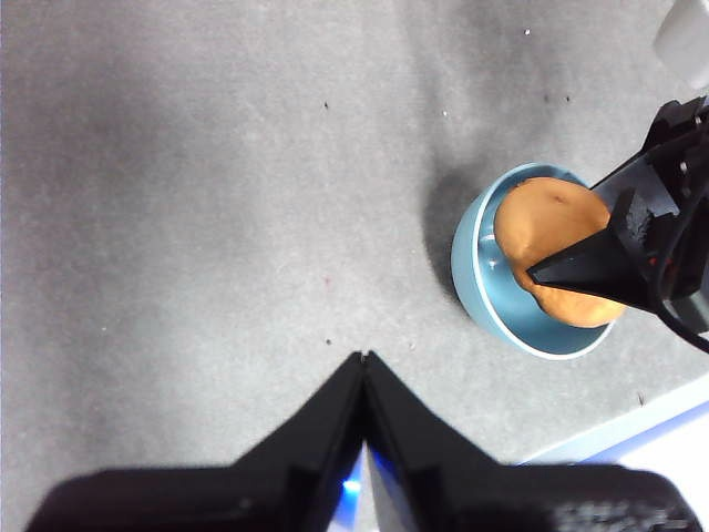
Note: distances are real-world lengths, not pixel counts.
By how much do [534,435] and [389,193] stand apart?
0.196 metres

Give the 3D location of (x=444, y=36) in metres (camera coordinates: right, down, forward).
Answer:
(0.059, -0.167, 0.366)

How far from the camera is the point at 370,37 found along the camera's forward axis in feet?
1.111

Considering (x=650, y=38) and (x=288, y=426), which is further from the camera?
(x=650, y=38)

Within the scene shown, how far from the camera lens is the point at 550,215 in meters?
0.269

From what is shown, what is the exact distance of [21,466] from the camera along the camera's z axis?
0.229 m

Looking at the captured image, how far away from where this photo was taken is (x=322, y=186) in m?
0.310

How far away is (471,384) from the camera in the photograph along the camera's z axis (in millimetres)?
337

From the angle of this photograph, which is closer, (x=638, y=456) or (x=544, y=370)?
(x=544, y=370)

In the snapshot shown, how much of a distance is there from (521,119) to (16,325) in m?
0.350

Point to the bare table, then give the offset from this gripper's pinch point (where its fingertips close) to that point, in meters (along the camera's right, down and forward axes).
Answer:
(199,223), offset (-0.090, -0.053, 0.152)

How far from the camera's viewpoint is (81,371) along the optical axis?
0.799 ft

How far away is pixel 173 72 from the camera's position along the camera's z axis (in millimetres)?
280

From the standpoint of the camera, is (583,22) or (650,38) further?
(650,38)

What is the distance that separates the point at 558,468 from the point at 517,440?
31.7 cm

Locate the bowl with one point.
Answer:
[476, 267]

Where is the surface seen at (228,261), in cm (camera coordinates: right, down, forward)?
(-7.5, -0.3, 28.0)

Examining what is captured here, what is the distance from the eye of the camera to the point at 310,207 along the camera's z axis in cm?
30.5

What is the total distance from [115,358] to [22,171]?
101mm
